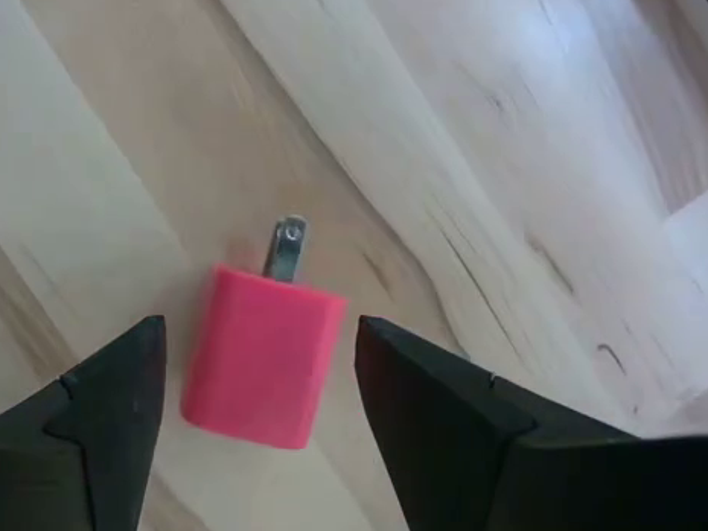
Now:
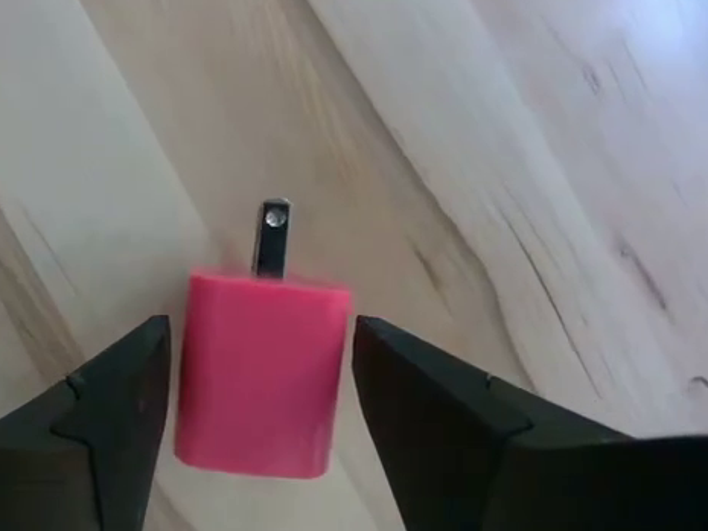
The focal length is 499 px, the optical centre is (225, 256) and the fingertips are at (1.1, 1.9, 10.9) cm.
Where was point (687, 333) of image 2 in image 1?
[591, 311]
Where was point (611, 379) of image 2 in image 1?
[533, 352]
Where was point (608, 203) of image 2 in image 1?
[519, 207]
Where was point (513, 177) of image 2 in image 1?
[441, 191]
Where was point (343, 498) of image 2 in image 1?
[317, 465]
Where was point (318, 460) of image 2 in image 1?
[303, 433]
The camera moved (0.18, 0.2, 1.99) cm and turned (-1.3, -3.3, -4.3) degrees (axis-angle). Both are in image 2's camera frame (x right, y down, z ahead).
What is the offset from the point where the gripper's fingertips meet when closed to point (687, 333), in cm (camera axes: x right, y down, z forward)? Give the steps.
In image 1: (591, 311)
Lens distortion: small
With the camera's turn undone = (591, 311) rotated by (1.3, 3.3, 4.3) degrees = (631, 331)
Parallax in x = 631 - 687 = -56 px
Pixels from centre = 631 - 225 = 406 px
Depth = (focal length * move right - pixels from centre * move ahead) / parallax = (499 * 0.18 - 406 * 1.99) / (-56) = (89.82 - 807.94) / (-56) = -718.12 / (-56) = 12.8 cm
Right of the camera ≈ 12.0 cm
Down from the camera ≈ 2.0 cm
From the fingertips = (right, down, depth) - fingertips = (12.0, 2.0, 12.8) - (1.1, 1.9, 10.9) = (10.9, 0.1, 1.9) cm
Between the fingers? no
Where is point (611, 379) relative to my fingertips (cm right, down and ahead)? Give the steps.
In image 1: (533, 352)
Lens distortion: small
With the camera's turn undone = (533, 352) rotated by (1.3, 3.3, 4.3) degrees = (565, 368)
Parallax in x = 565 - 611 = -46 px
Pixels from centre = 565 - 225 = 340 px
Depth = (focal length * move right - pixels from centre * move ahead) / parallax = (499 * 0.18 - 340 * 1.99) / (-46) = (89.82 - 676.6) / (-46) = -586.78 / (-46) = 12.8 cm
Right of the camera ≈ 10.1 cm
Down from the camera ≈ 3.2 cm
From the fingertips = (right, down, depth) - fingertips = (10.1, 3.2, 12.8) - (1.1, 1.9, 10.9) = (9.0, 1.3, 1.9) cm
Between the fingers? no
